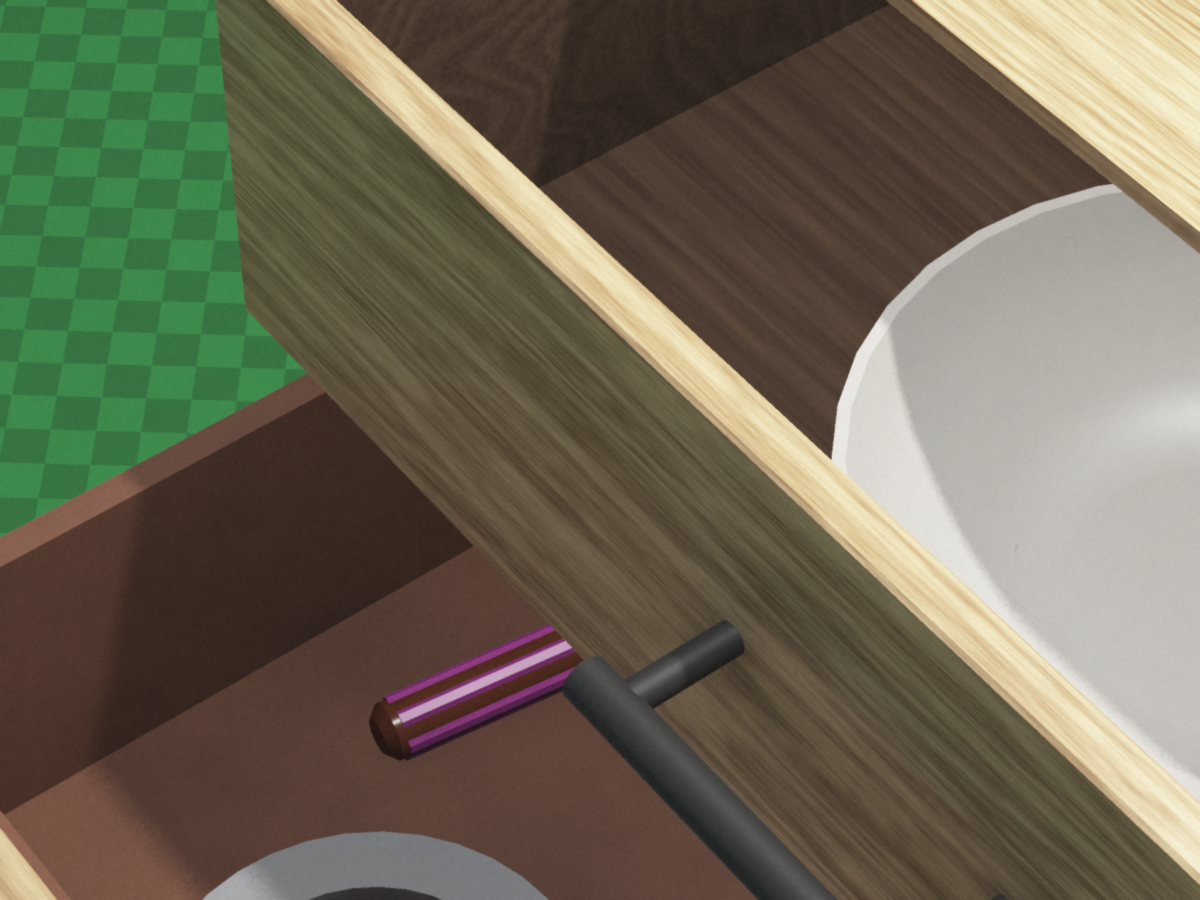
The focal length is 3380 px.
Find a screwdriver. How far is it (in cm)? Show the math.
Location: (472, 694)
Opposite edges: (462, 662), (489, 723)
Size in the image = sqrt((489 - 462)^2 + (723 - 662)^2) = 67 px
Actual size: about 1.7 cm
Distance from the camera = focal length * actual size / size in the image = 3380 * 1.7 / 67 = 85.8 cm
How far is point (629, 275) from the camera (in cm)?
67.0
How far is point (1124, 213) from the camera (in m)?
0.79
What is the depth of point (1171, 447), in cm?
78.7
